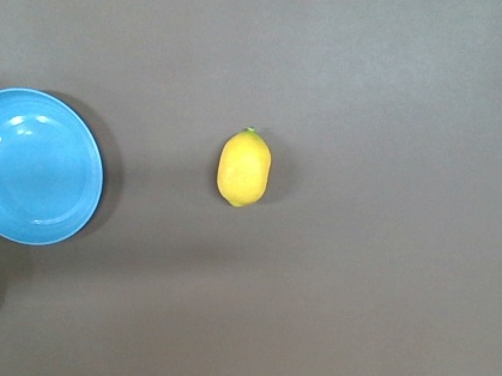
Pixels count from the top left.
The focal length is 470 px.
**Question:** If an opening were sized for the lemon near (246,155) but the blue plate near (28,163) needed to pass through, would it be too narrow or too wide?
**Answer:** too narrow

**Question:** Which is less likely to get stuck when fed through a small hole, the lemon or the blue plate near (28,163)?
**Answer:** the lemon

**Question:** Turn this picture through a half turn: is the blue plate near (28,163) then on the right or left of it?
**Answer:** right

